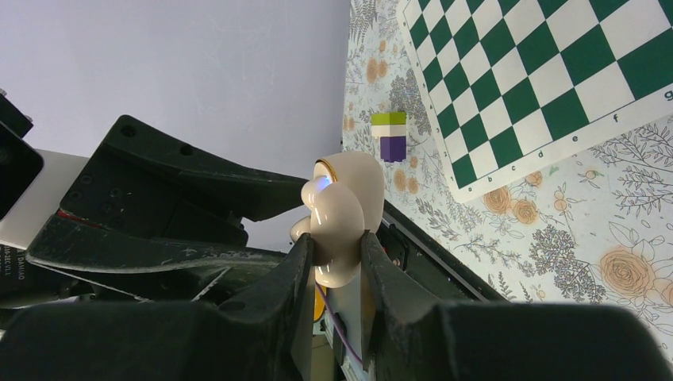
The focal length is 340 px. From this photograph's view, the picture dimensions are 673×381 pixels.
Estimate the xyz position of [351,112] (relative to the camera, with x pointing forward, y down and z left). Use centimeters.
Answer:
(76.3, -18.2, -2.7)

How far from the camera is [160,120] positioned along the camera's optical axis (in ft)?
2.434

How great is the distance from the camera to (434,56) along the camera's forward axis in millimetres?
484

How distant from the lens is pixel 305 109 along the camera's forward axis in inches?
33.67

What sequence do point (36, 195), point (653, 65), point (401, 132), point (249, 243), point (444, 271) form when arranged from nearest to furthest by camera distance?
point (36, 195) < point (653, 65) < point (444, 271) < point (401, 132) < point (249, 243)

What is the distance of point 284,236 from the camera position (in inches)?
38.40

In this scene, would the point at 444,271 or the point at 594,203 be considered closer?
the point at 594,203

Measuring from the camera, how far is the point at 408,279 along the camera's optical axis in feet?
0.295

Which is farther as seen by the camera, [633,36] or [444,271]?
[444,271]

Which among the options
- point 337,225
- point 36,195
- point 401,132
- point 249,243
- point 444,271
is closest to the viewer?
point 337,225

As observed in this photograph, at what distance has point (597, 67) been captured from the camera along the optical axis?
29.2 centimetres

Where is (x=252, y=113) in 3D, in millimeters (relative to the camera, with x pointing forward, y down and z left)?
(810, -192, 205)

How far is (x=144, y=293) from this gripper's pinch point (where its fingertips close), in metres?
0.112

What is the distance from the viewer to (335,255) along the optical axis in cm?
14.5

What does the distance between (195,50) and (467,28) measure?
0.553m

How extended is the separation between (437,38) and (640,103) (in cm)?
27.0

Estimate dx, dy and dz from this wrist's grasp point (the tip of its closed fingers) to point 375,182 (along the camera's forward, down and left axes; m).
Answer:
(0.006, -0.024, -0.017)

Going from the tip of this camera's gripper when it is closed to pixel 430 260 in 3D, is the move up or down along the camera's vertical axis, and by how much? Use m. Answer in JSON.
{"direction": "down", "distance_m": 0.088}

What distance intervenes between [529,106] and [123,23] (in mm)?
720

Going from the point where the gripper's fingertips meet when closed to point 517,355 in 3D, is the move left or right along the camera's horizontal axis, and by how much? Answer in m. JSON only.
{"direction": "right", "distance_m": 0.019}

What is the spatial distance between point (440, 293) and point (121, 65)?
2.630 feet

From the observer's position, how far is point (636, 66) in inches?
10.48

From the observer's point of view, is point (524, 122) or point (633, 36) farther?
point (524, 122)

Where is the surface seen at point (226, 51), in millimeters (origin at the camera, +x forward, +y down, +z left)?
(737, -309, 244)

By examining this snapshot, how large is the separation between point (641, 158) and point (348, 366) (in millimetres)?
893

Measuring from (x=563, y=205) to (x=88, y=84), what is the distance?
0.821m

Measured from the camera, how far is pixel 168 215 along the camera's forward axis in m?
0.201
